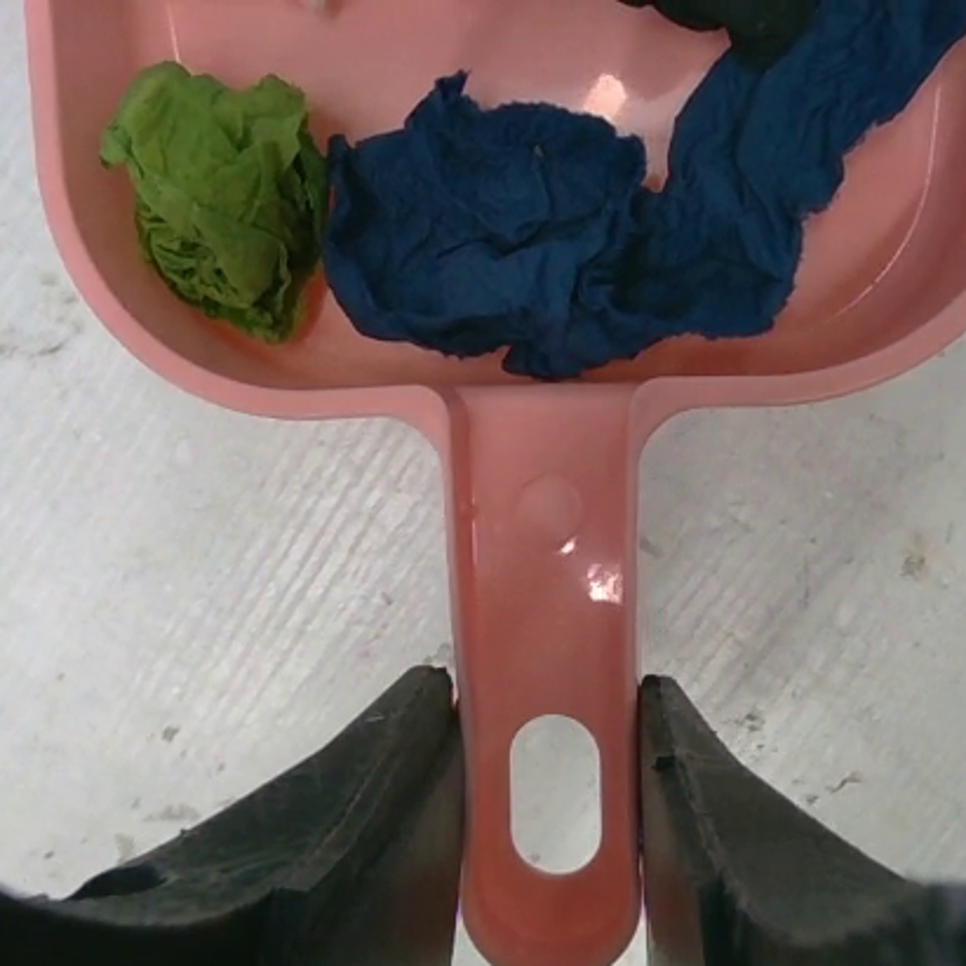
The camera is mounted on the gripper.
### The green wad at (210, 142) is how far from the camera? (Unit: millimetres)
139 mm

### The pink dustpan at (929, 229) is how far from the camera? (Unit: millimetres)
146 mm

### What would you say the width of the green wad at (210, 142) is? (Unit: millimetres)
26 mm

